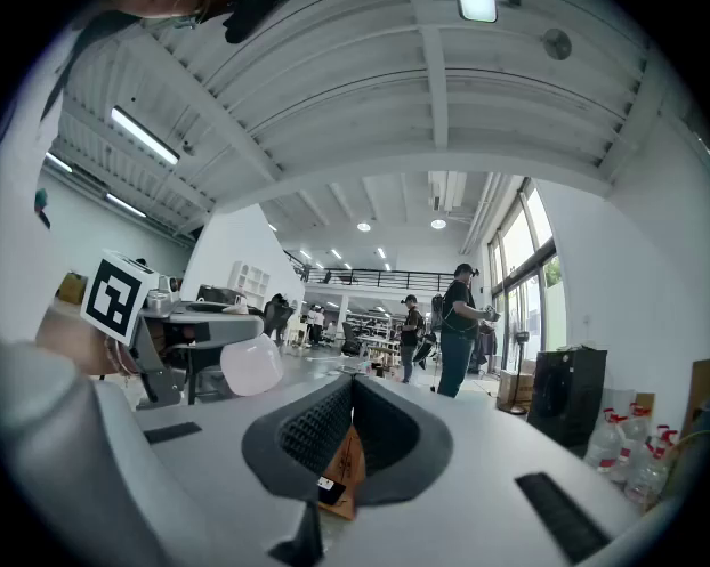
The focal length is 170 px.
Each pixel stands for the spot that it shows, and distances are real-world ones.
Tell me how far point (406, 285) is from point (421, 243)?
195.8cm

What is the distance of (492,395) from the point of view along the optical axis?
2.28 m

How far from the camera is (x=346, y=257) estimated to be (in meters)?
7.95

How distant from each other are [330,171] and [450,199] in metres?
4.89

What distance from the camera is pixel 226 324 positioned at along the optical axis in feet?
0.50

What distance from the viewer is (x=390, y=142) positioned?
1423 mm

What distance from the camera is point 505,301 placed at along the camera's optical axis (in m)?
3.92

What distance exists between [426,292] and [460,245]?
8.694 feet

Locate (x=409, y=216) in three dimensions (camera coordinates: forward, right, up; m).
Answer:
(6.822, 2.278, 2.845)

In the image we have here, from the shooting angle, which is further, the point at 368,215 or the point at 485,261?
the point at 368,215

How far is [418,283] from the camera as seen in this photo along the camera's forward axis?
695.4 cm

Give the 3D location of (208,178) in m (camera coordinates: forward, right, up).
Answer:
(2.010, -2.337, 1.693)

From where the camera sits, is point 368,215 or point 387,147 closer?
point 387,147

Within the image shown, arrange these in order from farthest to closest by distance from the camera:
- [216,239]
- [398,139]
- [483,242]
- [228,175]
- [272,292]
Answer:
[483,242] → [272,292] → [216,239] → [228,175] → [398,139]

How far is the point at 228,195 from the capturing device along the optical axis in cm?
236.3

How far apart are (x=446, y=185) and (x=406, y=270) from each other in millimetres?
3815

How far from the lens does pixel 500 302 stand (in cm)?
446.8

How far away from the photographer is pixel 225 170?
1.89 metres

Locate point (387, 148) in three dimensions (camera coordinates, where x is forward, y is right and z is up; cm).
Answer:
(141.6, 31.4, 130.9)

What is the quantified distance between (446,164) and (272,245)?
4762mm

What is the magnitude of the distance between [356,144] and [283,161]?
95.6 cm

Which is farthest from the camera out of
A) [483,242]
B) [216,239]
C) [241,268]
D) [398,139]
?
[483,242]

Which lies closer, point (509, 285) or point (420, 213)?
point (509, 285)
